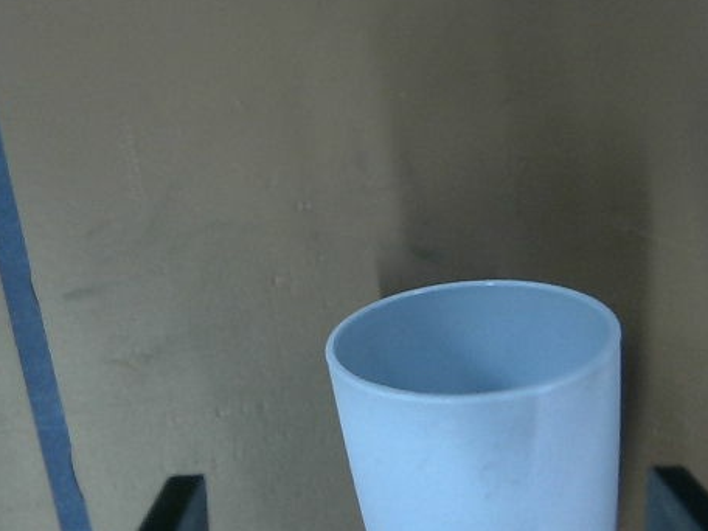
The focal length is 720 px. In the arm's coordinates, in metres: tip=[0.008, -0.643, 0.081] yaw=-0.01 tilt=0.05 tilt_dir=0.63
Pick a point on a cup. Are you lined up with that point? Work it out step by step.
Cup: pixel (482, 443)
Where the gripper would land: (416, 466)
Error right in the picture ≈ 0.015 m
Error up in the picture ≈ 0.007 m
Picture right, in the arm's axes = (cos(yaw), sin(yaw)) = (cos(-0.01), sin(-0.01)) = (1.000, -0.010)
Picture up, in the arm's axes = (-sin(yaw), cos(yaw)) = (0.010, 1.000)
Move = error right × picture right + error up × picture up = 0.015 × (1.000, -0.010) + 0.007 × (0.010, 1.000) = (0.015, 0.007) m
New position = tip + move = (0.008, -0.643) + (0.015, 0.007) = (0.023, -0.636) m
Distance to move = √(0.015² + 0.007²) = 0.017 m
Lined up (within 0.02 m)? 0.017 < 0.02, so yes
